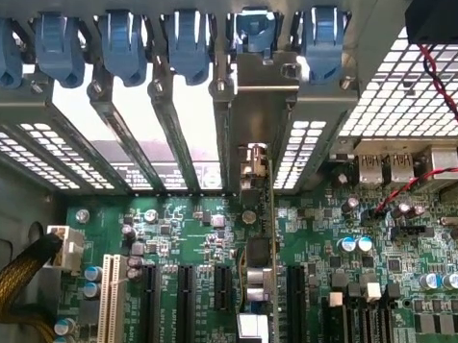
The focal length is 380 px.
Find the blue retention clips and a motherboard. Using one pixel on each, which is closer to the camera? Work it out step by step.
Blue retention clips: at (123, 42), depth ≈ 11.2 cm
Motherboard: at (418, 267), depth ≈ 21.6 cm
Comparison: 11.2 < 21.6
Closer: blue retention clips
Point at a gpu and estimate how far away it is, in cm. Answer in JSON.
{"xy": [254, 267], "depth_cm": 15.1}
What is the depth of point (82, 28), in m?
0.117
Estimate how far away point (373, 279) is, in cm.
21.3
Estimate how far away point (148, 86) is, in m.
0.124
